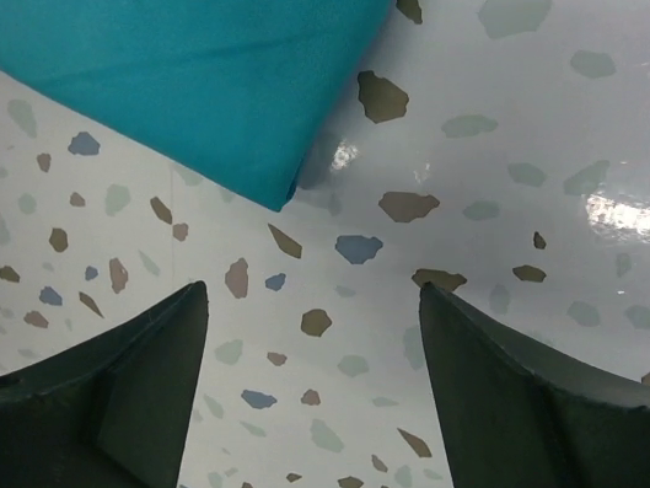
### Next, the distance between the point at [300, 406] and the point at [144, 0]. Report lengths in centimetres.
Close to 18.0 cm.

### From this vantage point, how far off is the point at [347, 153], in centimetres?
Roughly 17.3 cm from the viewpoint.

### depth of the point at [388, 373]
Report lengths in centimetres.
Approximately 20.4 cm.

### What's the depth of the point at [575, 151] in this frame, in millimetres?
Looks like 146 mm.

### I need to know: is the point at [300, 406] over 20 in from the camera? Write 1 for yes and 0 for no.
0

